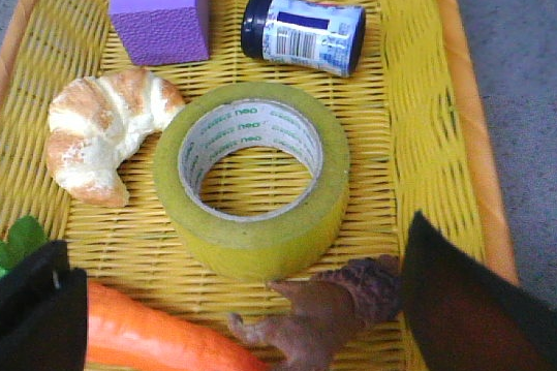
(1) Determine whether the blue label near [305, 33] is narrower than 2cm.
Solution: nope
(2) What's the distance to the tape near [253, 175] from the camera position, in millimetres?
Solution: 340
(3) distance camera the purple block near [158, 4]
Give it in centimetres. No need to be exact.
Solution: 34
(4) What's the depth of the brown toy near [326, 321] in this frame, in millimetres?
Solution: 242
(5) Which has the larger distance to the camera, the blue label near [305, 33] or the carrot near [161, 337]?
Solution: blue label
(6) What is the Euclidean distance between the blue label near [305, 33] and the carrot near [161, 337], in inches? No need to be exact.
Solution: 8
